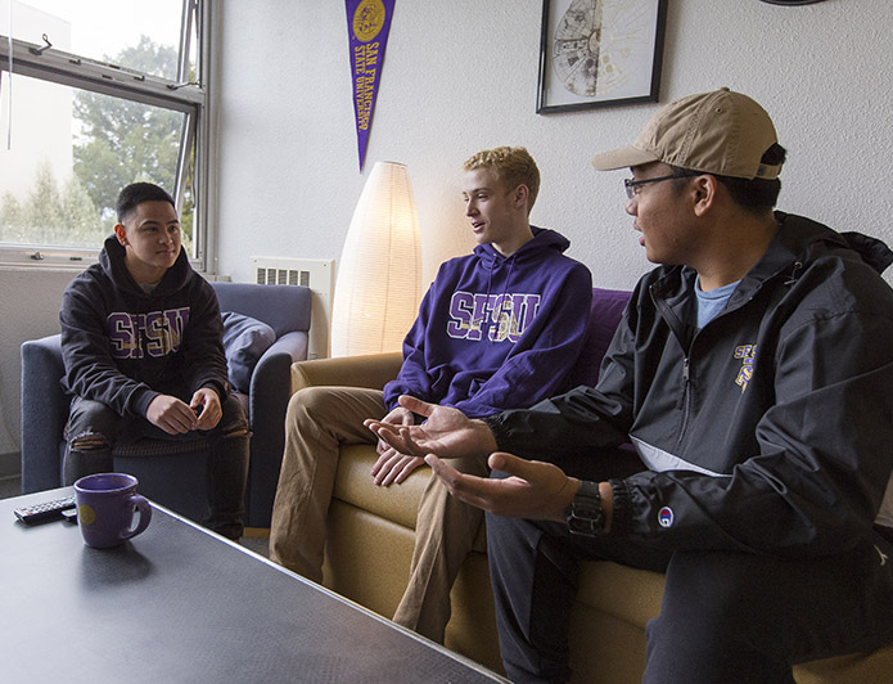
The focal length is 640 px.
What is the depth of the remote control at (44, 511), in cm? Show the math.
Edges: (16, 520), (75, 504)
True size across the line of sight ~ 11.0 cm
Apparent size = sqrt((75 - 16)**2 + (520 - 504)**2) = 61 px
Distance from the camera = focal length * true size / apparent size = 640 * 11.0 / 61 = 115.4 cm
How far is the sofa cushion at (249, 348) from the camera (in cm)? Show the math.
Edges: (246, 315), (246, 395)
True size across the line of sight ~ 29.5 cm
Apparent size = 395 - 315 = 80 px
Distance from the camera = focal length * true size / apparent size = 640 * 29.5 / 80 = 236.0 cm
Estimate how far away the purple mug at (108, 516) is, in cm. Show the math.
Edges: (75, 509), (152, 509)
True size across the line of sight ~ 12.4 cm
Apparent size = 152 - 75 = 77 px
Distance from the camera = focal length * true size / apparent size = 640 * 12.4 / 77 = 103.1 cm
